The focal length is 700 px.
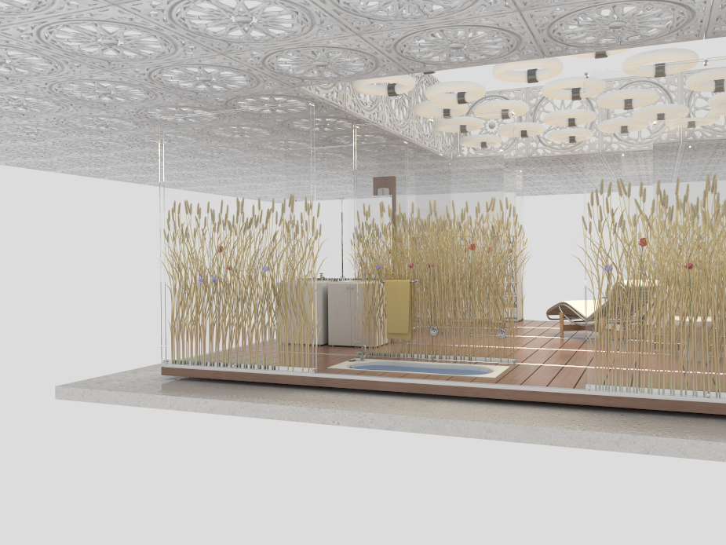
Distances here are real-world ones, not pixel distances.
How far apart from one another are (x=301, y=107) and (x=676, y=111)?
330 cm

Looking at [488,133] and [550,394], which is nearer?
[550,394]

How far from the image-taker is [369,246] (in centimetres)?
778

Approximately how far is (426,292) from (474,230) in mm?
846

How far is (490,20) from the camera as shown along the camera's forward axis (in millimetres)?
4996

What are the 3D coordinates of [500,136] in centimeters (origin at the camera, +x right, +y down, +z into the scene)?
(142, -141, 718)

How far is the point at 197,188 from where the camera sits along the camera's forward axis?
7163 mm

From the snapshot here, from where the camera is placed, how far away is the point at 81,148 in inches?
409

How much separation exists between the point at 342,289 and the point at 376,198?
1.46 m

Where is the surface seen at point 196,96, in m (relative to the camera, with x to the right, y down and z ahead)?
(-1.72, -1.82, 7.17)

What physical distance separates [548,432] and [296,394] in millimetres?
2410

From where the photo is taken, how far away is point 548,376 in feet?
21.0

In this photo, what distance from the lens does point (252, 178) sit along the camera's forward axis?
6906 mm

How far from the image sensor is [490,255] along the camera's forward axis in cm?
725

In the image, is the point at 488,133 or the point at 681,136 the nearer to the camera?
the point at 681,136

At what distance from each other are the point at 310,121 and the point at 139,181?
30.8 ft

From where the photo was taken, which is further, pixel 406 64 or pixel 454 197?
pixel 454 197

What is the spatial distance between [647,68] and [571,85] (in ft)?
7.72

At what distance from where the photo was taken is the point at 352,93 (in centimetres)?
818

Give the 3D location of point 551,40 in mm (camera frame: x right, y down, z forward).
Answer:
(1474, -1815, 5423)

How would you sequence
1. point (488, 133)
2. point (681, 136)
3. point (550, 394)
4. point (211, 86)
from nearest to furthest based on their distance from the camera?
point (681, 136) < point (550, 394) < point (211, 86) < point (488, 133)

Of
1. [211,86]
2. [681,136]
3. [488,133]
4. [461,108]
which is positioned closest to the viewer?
[681,136]

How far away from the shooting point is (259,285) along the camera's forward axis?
22.6ft
